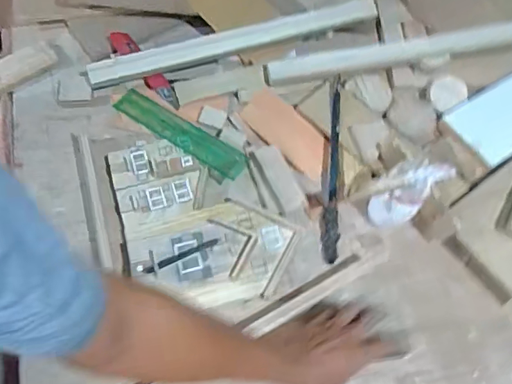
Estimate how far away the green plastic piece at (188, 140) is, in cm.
73.0
